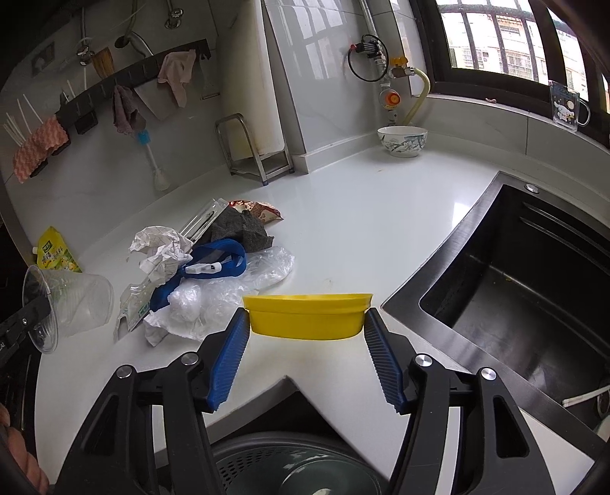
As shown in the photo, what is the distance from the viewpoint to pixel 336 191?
379 millimetres

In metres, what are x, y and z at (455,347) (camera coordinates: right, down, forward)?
(0.113, 0.067, 0.143)

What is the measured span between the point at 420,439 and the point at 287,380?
0.450 ft

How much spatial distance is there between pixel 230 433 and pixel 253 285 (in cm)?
14.4

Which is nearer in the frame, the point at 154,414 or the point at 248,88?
the point at 154,414

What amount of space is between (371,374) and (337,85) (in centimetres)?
55.3

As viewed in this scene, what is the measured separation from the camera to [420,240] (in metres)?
0.243

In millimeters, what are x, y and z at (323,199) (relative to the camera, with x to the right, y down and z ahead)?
(27, -97, 366)

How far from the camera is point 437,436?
4.1cm

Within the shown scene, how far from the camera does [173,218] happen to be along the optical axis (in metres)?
0.478

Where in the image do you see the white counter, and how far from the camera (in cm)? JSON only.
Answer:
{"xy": [362, 217], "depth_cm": 30.1}

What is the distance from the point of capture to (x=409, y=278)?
0.207 metres

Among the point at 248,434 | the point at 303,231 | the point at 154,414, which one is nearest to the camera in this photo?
the point at 154,414

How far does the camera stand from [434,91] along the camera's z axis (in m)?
0.477

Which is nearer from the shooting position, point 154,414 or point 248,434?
point 154,414

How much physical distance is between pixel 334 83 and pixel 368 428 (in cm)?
58.7

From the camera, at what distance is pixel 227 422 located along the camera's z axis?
0.147 meters

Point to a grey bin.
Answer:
[290, 468]

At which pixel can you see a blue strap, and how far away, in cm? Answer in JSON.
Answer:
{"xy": [214, 263], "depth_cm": 20.3}

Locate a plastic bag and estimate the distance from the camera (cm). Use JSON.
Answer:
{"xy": [229, 293], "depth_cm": 19.8}

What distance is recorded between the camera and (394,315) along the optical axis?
181 mm

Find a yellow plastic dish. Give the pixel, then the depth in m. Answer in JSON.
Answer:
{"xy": [307, 318], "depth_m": 0.106}
